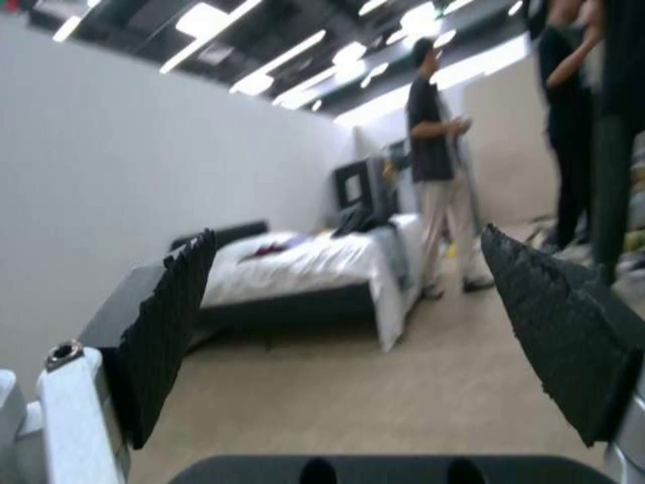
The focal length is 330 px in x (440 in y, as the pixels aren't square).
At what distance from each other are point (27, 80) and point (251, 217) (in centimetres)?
211.0

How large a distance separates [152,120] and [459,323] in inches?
112.72

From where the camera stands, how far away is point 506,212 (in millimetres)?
5014

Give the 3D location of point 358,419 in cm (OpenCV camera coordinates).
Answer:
(15.5, 58.6, 143.7)

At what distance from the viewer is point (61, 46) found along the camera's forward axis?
95.20 inches

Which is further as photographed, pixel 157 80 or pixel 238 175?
pixel 238 175

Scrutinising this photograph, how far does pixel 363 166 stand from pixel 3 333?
4.550 m

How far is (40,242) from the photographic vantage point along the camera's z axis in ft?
7.080

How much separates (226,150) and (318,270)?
2026 millimetres

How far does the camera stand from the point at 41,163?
7.263 feet

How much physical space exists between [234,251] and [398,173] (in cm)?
327.8

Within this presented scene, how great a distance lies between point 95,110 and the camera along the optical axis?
255.3cm

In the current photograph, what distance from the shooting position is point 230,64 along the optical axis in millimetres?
6697

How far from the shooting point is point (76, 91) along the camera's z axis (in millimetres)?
2463

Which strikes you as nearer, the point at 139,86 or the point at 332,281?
the point at 332,281

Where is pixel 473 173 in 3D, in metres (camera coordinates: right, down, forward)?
(2.347, -0.815, 5.081)

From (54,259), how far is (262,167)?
238.2 cm

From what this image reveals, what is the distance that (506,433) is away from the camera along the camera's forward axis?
114.2 cm

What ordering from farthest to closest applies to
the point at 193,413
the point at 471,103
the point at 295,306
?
the point at 471,103 > the point at 295,306 > the point at 193,413

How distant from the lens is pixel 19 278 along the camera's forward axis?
2046mm

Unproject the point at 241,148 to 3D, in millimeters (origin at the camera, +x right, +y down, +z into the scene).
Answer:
(-976, -845, 3890)

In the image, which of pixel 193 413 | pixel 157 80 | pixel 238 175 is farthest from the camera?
pixel 238 175

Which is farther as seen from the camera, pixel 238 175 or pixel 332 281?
pixel 238 175
